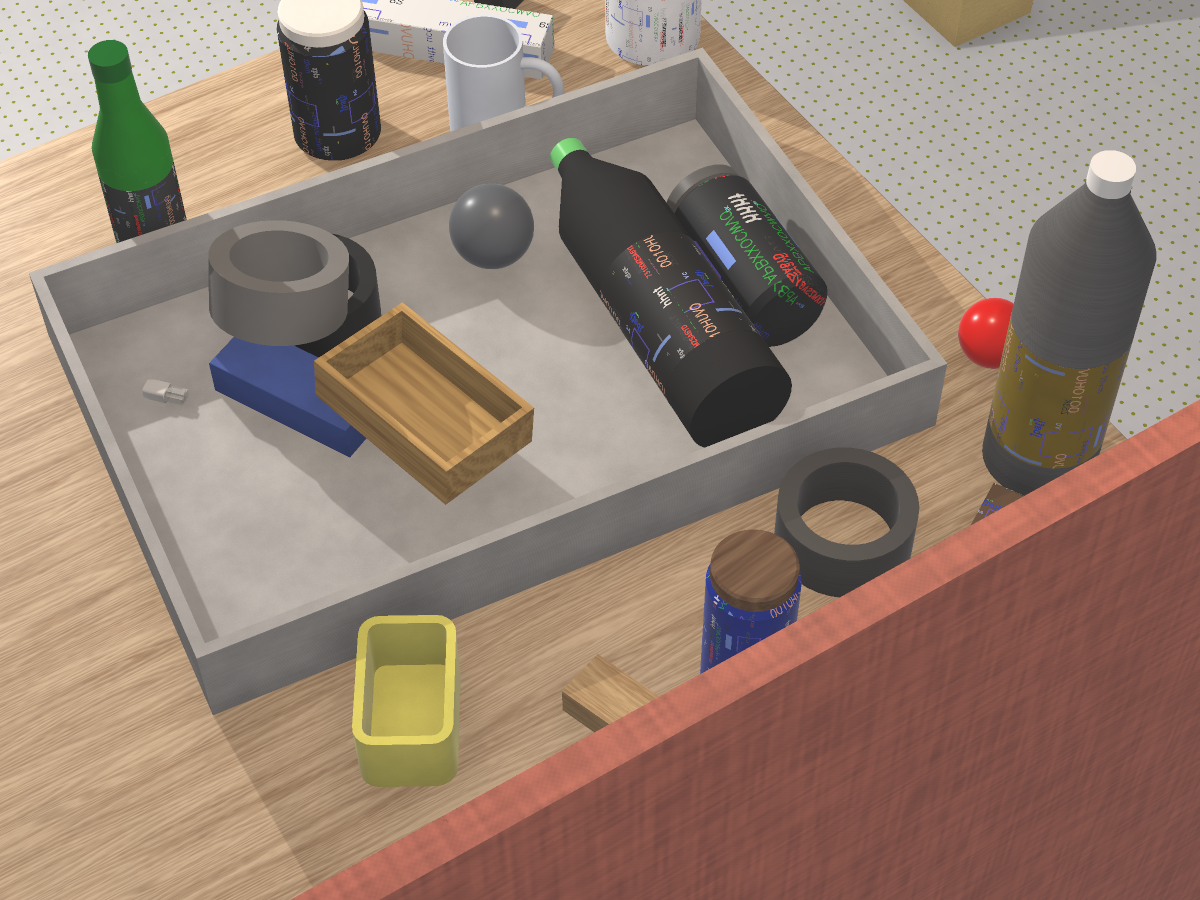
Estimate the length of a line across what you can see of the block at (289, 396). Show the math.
Real span ~ 5.9 cm
Edges: (277, 421), (311, 354)
Span in pixels = sqrt((311 - 277)**2 + (421 - 354)**2) = 75 px
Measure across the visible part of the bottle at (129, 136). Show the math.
Real span ~ 5.6 cm
Edges: (92, 146), (163, 128)
Span in pixels = sqrt((163 - 92)**2 + (146 - 128)**2) = 73 px
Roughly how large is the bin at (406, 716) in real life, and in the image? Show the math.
Real span ~ 11.9 cm
Edges: (406, 615), (406, 786)
Span in pixels = 786 - 615 = 171 px
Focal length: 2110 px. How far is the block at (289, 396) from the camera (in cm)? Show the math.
Depth = focal length * real span / span in pixels = 2110 * 5.9 / 75 = 166.0 cm
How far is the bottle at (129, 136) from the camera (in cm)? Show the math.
Depth = focal length * real span / span in pixels = 2110 * 5.6 / 73 = 161.9 cm
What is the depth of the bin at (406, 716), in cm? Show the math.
Depth = focal length * real span / span in pixels = 2110 * 11.9 / 171 = 146.8 cm
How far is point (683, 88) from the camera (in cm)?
184.1
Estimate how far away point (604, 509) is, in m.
1.539
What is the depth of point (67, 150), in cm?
186.1
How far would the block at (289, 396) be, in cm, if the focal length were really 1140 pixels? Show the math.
Depth = focal length * real span / span in pixels = 1140 * 5.9 / 75 = 89.7 cm
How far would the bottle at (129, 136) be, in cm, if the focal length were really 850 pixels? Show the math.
Depth = focal length * real span / span in pixels = 850 * 5.6 / 73 = 65.2 cm
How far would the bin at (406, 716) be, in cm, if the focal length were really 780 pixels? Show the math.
Depth = focal length * real span / span in pixels = 780 * 11.9 / 171 = 54.3 cm
